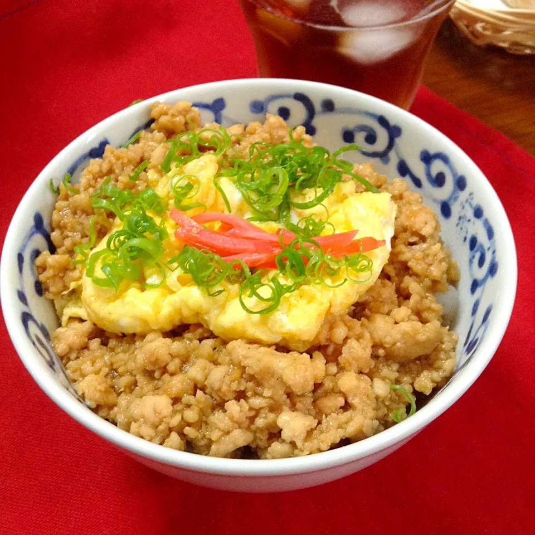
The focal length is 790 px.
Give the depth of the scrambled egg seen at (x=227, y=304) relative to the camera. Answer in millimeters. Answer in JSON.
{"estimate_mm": 231}
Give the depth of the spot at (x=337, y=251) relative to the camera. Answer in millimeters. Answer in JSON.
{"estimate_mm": 239}
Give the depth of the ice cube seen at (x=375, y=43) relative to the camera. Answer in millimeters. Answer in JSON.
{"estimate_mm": 313}
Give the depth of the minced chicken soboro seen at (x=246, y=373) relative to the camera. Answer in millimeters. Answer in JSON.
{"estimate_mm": 220}
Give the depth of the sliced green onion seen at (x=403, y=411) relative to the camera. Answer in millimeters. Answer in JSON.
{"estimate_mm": 230}
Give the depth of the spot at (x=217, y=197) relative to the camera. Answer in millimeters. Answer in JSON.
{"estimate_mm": 256}
